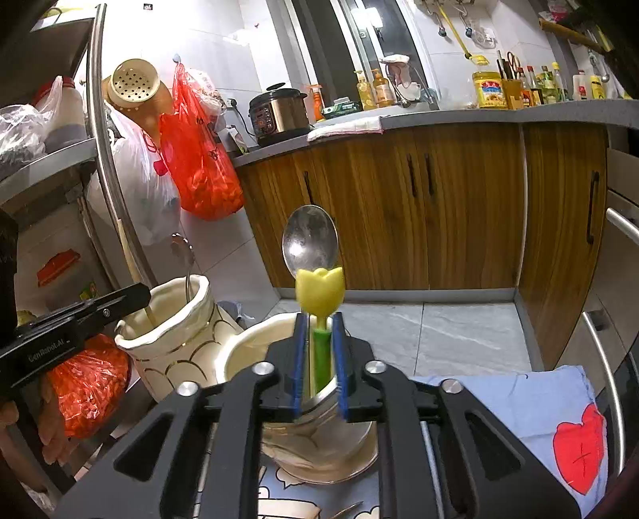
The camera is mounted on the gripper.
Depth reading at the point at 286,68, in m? 1.098 metres
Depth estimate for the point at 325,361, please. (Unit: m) 0.123 metres
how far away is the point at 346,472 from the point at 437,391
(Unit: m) 0.126 metres
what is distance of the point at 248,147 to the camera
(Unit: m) 1.098 metres
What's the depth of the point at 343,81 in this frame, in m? 1.242 metres
